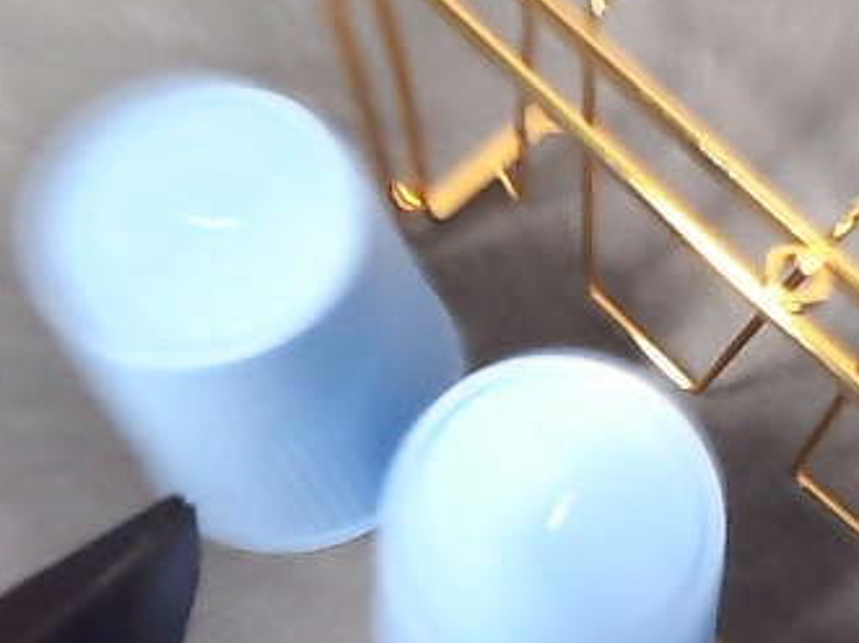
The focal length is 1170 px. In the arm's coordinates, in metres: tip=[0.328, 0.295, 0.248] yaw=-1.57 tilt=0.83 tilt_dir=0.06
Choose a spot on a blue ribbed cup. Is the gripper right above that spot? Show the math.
Blue ribbed cup: at (551, 537)
Spot straight below the gripper: (591, 624)
Gap right in the image ≈ -0.006 m
Gap up in the image ≈ 0.013 m
Image right, in the arm's axes = (cos(yaw), sin(yaw)) = (cos(-1.57), sin(-1.57)) = (0.001, -1.000)
Image up, in the arm's axes = (-sin(yaw), cos(yaw)) = (1.000, 0.001)
Move = gap right * image right + gap up * image up = -0.006 * (0.001, -1.000) + 0.013 * (1.000, 0.001) = (0.013, 0.006) m
Goal = tip + move = (0.328, 0.295) + (0.013, 0.006) = (0.341, 0.301) m
Length of the move = sqrt(0.013^2 + 0.006^2) = 0.014 m
Lined up (within 0.02 m)? 0.014 < 0.02, so yes
